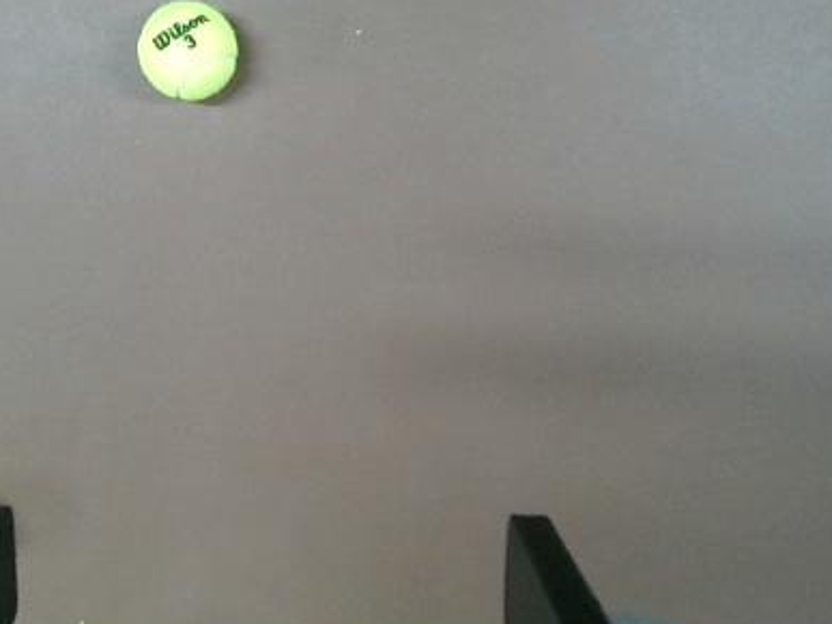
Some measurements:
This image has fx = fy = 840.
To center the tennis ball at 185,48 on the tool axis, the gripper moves 7.7 cm to the left and 16.0 cm up.
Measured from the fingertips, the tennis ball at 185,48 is 45.0 cm away.
